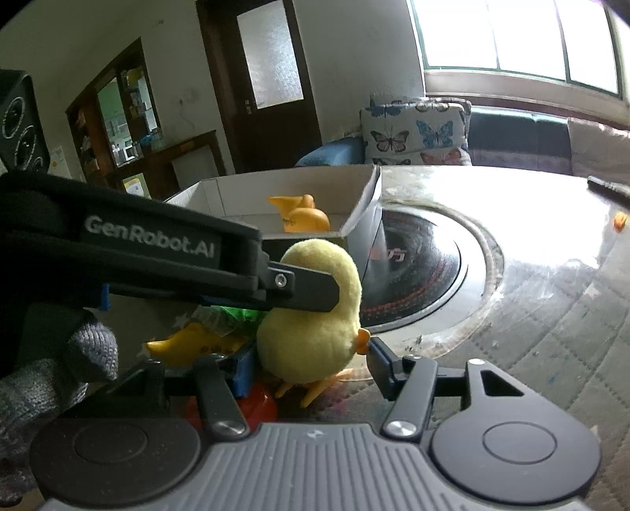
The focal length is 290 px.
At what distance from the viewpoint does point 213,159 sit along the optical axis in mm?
2426

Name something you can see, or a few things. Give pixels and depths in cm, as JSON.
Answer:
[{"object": "chick", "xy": [311, 315], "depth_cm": 13.0}, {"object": "round dark inset", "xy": [414, 275], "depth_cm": 26.1}, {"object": "yellow toy", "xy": [189, 346], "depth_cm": 17.7}, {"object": "box", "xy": [362, 208], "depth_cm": 23.2}, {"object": "orange toy", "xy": [303, 216], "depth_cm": 29.1}]

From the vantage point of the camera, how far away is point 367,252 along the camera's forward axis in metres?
0.272

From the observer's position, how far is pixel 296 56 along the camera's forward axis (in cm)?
171.1

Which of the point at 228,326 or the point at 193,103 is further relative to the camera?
the point at 193,103

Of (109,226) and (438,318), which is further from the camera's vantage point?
(438,318)

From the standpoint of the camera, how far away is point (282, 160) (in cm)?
242.5

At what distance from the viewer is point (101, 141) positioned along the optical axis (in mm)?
3193

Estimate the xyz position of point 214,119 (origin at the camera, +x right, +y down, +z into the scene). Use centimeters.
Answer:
(-87.9, -132.9, 220.2)

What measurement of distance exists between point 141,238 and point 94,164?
4.976m

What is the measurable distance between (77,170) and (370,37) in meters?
4.464

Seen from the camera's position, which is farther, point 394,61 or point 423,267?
point 394,61

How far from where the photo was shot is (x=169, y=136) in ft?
8.031

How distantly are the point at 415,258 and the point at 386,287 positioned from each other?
2.15 inches

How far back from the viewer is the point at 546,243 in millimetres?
251

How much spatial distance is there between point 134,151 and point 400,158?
2.494m

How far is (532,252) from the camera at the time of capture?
245 millimetres

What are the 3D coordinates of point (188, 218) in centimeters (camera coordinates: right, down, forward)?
(-3.1, -1.3, 6.7)
